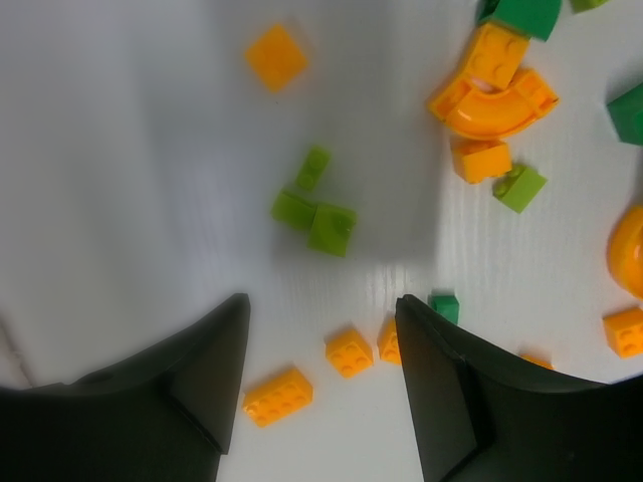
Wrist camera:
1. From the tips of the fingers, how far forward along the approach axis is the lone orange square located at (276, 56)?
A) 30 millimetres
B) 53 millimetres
B
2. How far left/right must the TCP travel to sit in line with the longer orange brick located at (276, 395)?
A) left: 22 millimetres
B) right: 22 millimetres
A
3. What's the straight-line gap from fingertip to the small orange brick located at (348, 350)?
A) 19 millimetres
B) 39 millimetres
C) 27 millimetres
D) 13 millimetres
B
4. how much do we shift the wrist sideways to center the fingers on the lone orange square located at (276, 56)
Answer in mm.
Left: 14 millimetres.
